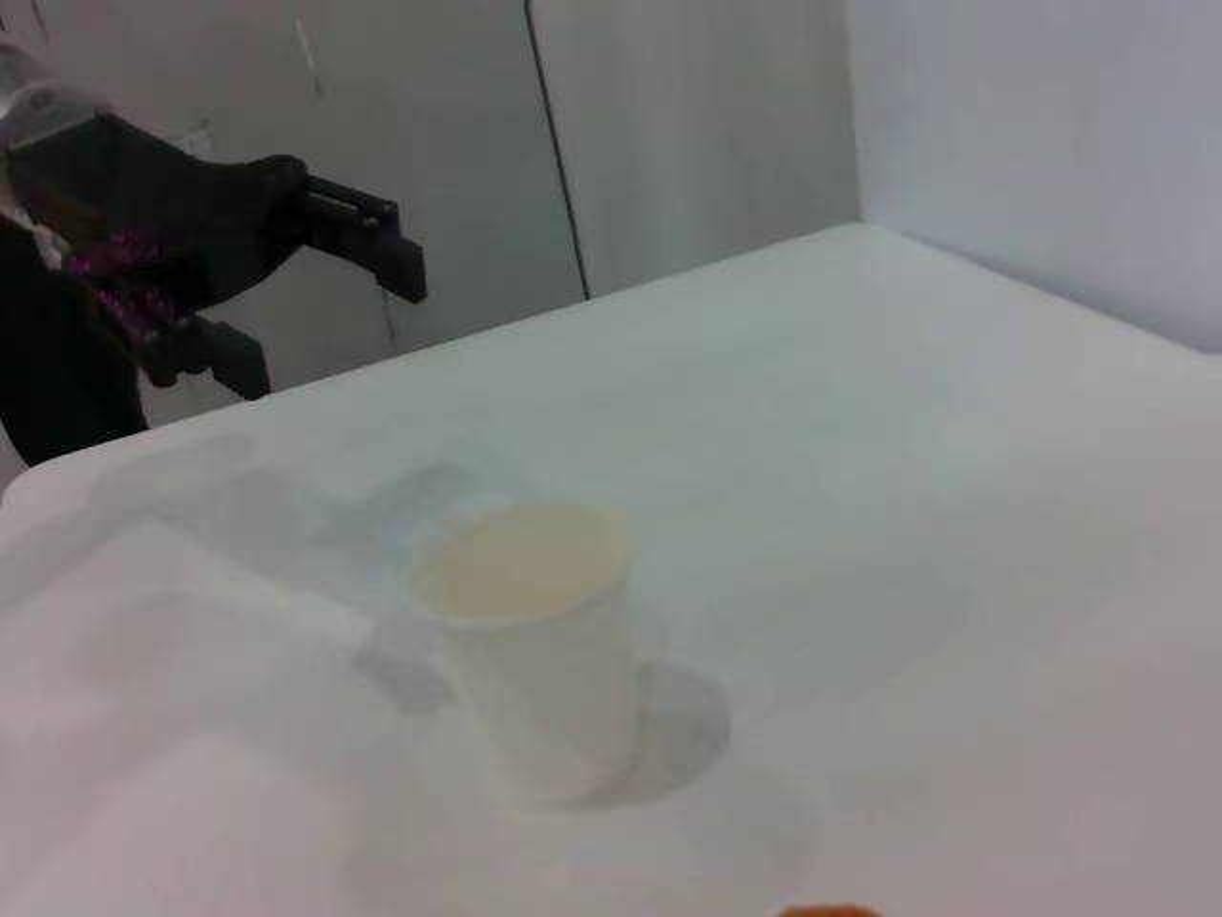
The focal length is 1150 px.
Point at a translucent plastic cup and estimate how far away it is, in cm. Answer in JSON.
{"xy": [520, 591], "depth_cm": 39.8}
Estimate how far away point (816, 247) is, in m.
0.838
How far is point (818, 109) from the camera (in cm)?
129.2
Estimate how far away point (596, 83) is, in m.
1.673
